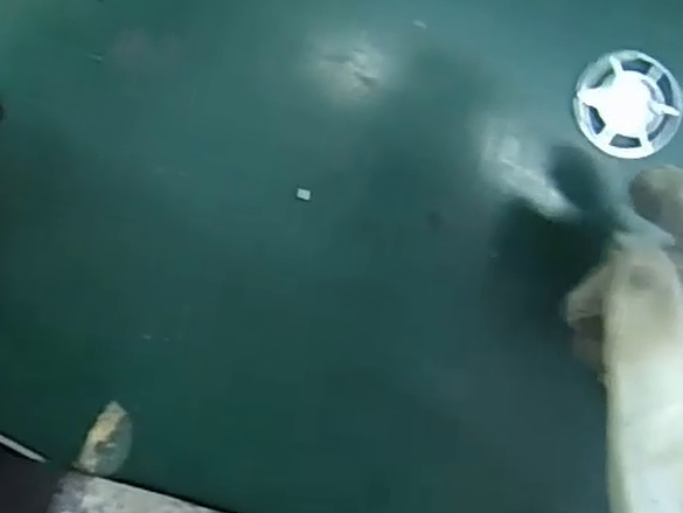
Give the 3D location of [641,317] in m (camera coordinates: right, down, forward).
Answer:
(0.086, 0.017, 0.242)

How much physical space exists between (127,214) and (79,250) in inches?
1.00

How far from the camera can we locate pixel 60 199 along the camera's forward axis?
1.294ft

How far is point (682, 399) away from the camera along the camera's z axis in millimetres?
235

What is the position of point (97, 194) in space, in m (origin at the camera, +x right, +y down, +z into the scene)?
(-0.108, -0.028, 0.397)

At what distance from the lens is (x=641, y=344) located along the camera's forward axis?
0.791ft

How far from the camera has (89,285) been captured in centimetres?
39.6

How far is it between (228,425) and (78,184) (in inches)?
4.94

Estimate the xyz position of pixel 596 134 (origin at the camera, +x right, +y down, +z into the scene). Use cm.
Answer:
(9.9, -4.7, 32.5)

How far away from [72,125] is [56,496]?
156 mm

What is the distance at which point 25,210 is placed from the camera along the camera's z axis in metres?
0.393

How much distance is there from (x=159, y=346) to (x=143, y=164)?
0.082m

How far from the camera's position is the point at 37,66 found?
385 millimetres

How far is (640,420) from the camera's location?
9.43 inches

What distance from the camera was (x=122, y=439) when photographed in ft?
1.176

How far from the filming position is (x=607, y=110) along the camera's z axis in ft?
1.060
